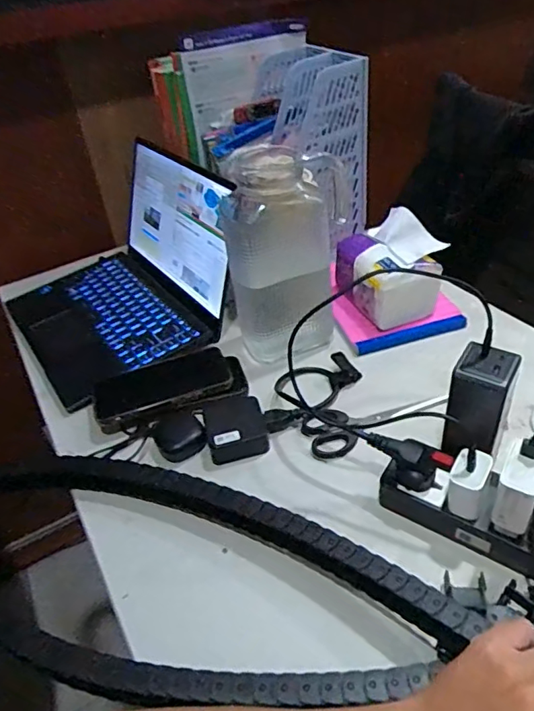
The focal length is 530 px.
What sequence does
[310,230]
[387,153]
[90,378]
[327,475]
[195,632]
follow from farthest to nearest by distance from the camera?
[387,153], [90,378], [310,230], [327,475], [195,632]

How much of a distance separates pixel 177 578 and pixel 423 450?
0.254 m

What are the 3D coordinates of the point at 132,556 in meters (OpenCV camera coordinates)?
(-0.128, 0.192, 0.520)

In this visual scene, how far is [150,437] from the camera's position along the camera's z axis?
62.4 cm

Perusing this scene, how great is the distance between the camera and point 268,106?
79.9 cm

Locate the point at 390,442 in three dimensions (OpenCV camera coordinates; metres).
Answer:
(0.114, 0.080, 0.486)

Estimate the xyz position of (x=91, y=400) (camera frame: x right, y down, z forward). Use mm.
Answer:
(-227, 57, 694)

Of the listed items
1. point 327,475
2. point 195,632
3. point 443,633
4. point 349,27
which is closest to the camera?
point 443,633

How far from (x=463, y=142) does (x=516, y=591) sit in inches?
30.84

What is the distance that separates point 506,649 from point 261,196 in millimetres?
497

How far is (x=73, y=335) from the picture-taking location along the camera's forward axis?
0.820 m

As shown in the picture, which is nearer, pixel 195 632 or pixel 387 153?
pixel 195 632

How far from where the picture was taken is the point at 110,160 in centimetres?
107.0

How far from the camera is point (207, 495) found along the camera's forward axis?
1.702 ft

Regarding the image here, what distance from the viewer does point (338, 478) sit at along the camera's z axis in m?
0.562

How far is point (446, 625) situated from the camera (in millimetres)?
380

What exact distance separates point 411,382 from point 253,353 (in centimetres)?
21.5

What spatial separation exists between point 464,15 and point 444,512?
4.171 ft

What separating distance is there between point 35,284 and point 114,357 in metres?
0.346

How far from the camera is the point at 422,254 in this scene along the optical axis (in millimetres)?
700

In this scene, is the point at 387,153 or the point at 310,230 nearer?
the point at 310,230

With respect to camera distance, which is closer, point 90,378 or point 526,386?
point 526,386

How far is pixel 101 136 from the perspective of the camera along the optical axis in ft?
3.361
